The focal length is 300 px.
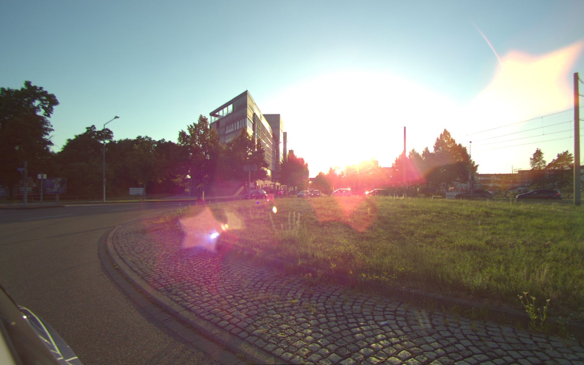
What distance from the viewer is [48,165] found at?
45033 mm

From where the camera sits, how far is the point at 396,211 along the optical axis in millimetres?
12463

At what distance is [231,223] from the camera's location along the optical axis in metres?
10.0

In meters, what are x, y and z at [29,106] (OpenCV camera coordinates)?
(-34.30, -9.64, 40.39)

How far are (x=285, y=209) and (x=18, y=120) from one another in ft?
131

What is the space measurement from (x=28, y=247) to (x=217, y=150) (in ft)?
134

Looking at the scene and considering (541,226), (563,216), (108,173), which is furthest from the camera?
(108,173)

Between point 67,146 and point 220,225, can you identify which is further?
point 67,146

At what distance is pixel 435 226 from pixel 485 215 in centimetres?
377

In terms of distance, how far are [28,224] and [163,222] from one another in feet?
22.2

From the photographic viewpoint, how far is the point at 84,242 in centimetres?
831

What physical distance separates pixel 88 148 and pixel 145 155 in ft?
92.3

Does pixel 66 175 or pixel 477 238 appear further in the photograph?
pixel 66 175

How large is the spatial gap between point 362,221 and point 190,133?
4497 centimetres

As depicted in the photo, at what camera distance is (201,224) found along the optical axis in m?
9.65

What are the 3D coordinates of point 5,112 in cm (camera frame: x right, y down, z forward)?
(-3567, -842, 3839)

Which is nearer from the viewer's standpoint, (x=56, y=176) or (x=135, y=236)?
(x=135, y=236)

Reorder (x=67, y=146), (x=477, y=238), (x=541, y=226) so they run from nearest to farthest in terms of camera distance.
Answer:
(x=477, y=238) → (x=541, y=226) → (x=67, y=146)

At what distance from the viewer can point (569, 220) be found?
9122mm

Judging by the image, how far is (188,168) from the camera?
46.3m

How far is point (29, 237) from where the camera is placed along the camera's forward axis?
9.47 meters

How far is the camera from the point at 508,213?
11.0 m

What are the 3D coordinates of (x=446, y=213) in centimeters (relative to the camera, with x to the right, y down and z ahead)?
(630, 122, 1205)
